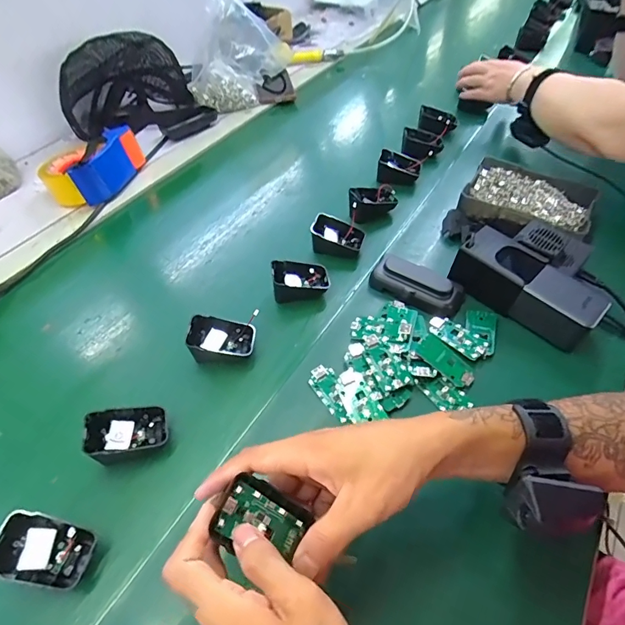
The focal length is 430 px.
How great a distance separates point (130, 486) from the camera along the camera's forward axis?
15.33 inches

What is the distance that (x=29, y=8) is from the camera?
3.082ft

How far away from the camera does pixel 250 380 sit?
45.8cm

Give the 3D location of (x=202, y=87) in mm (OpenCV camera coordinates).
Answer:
(-219, -452, 855)

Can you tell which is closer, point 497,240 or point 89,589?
point 89,589

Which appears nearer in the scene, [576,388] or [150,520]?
[150,520]

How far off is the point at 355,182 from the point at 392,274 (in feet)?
1.83

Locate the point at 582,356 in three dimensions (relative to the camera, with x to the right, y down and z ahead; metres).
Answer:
(0.290, 0.047, 0.458)

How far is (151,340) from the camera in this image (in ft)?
1.62

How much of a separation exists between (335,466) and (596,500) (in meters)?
0.18

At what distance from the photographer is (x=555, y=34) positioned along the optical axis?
4.306 ft

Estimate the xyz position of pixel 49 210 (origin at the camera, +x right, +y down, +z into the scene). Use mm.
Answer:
(-423, -164, 685)

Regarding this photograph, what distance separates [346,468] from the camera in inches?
10.61

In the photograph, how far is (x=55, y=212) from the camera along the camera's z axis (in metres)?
0.68

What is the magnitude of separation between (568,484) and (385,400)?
0.541ft

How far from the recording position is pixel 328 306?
0.52 metres

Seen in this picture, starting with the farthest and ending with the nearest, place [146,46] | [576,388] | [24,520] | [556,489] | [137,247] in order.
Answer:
[146,46] → [137,247] → [576,388] → [24,520] → [556,489]

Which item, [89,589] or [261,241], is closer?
[89,589]

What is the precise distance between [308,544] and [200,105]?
2.804 feet

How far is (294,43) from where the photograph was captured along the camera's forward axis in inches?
42.86

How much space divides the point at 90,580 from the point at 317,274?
0.37 metres

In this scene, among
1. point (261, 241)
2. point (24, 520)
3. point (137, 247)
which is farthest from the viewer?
point (137, 247)

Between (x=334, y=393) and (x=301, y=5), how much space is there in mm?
1308
